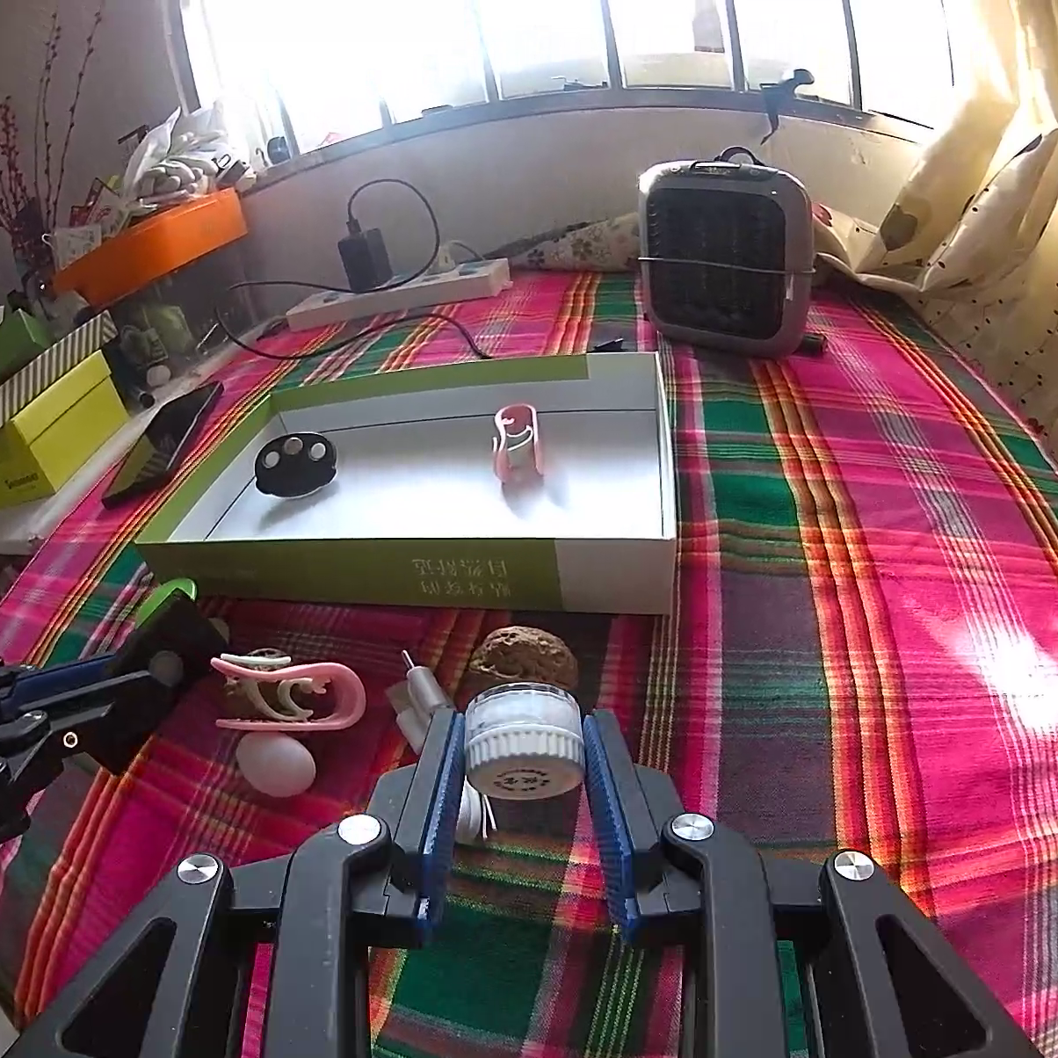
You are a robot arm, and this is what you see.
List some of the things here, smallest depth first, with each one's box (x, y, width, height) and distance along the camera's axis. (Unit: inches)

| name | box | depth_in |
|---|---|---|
| white ball | [236, 732, 79, 66] | 5.6 |
| pink plastic clip | [211, 657, 155, 78] | 6.6 |
| pink plastic clip | [494, 403, 49, 81] | 9.7 |
| green and white box | [135, 353, 543, 261] | 9.7 |
| black round object | [255, 432, 82, 66] | 10.5 |
| black portable heater | [640, 159, 174, 199] | 10.7 |
| black smartphone | [102, 382, 120, 125] | 13.6 |
| orange plastic container | [53, 188, 195, 120] | 16.6 |
| white power strip | [286, 259, 225, 72] | 18.7 |

